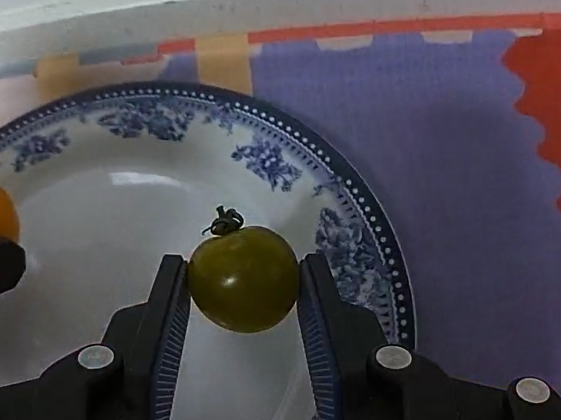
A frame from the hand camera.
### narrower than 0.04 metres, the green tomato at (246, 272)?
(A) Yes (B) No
(A)

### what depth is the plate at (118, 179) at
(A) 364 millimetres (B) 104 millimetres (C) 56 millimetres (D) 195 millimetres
(D)

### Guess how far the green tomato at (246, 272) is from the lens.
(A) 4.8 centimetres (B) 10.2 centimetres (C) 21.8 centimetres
(B)

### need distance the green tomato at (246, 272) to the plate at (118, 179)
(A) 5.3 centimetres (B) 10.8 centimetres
(B)

